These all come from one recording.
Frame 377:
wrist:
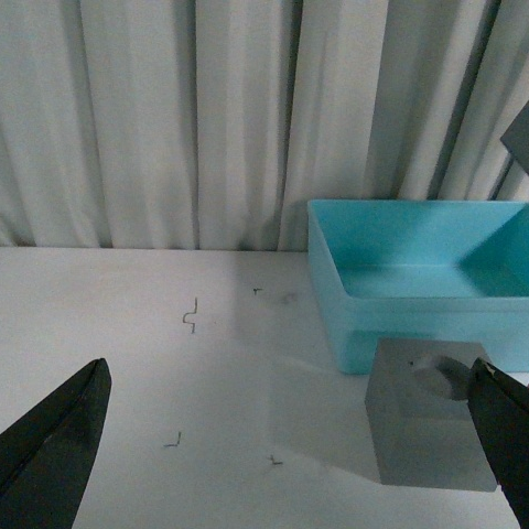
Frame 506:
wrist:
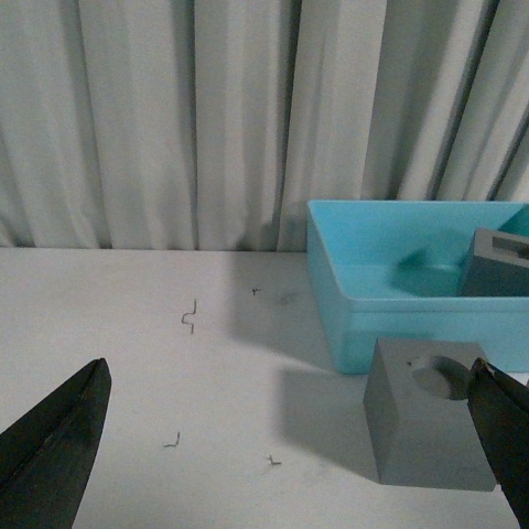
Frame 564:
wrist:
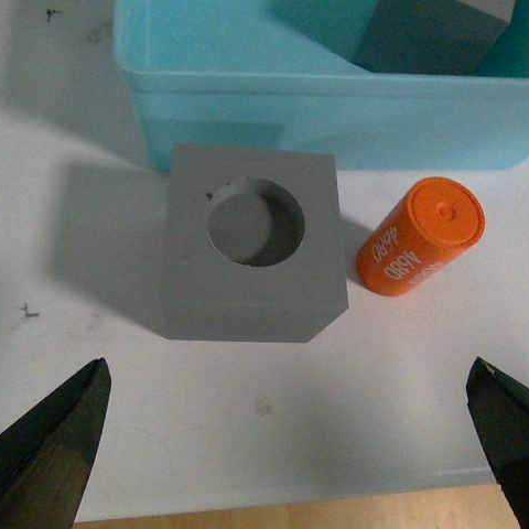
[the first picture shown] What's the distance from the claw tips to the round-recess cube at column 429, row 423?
26.0 centimetres

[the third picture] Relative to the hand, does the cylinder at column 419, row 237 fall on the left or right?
right

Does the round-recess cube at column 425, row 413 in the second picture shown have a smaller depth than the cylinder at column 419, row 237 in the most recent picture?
no

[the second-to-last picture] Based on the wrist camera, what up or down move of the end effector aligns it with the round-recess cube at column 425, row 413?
down by 17.8 centimetres

